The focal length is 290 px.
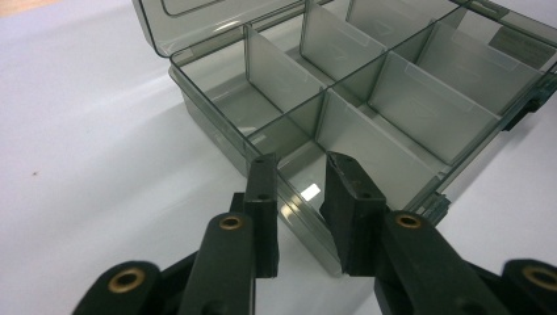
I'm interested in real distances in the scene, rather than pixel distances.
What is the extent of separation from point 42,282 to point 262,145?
0.362 feet

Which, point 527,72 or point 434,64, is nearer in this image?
point 527,72

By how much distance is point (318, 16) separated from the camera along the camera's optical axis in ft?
0.575

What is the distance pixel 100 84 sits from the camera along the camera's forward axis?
188mm

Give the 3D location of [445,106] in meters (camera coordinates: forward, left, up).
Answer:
(0.144, -0.086, 0.026)

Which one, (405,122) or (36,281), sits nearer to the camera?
(36,281)

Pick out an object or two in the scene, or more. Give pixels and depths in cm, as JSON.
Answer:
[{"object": "box", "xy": [367, 99], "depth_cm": 17.7}]

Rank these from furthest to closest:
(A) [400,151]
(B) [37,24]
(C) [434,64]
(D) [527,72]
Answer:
(B) [37,24] → (C) [434,64] → (D) [527,72] → (A) [400,151]

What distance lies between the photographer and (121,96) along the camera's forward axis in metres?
0.183

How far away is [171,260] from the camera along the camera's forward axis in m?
0.128

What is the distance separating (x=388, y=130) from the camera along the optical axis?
0.176 meters

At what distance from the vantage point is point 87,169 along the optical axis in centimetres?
15.2

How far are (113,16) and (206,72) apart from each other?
0.433 ft

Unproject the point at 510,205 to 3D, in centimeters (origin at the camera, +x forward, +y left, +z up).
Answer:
(15.1, -12.5, -2.6)

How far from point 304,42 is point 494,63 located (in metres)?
0.114

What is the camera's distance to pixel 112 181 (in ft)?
0.487

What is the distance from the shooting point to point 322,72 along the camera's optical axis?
203 mm

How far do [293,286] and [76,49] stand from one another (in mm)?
221
